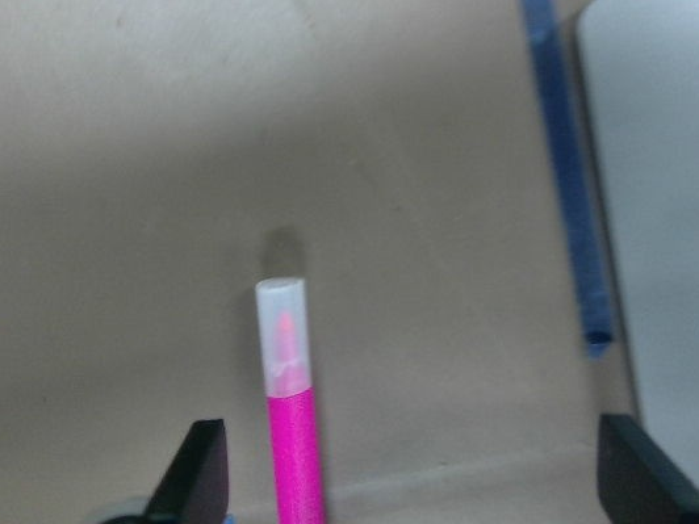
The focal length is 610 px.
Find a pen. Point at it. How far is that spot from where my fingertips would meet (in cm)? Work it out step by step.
Where the fingertips would meet: at (408, 429), depth ≈ 16.0 cm
Pen: at (293, 419), depth ≈ 20.1 cm
Ahead = object depth - fingertip depth = 20.1 - 16.0 = 4.1 cm
Right of the fingertips ≈ -3.5 cm
Down from the fingertips ≈ 1.1 cm
Distance = √(ahead² + right² + down²) = √(4.1² + (-3.5)² + 1.1²) = 5.5 cm
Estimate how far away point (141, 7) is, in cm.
19.3
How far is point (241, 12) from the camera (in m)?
0.191
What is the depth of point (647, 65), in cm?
17.9
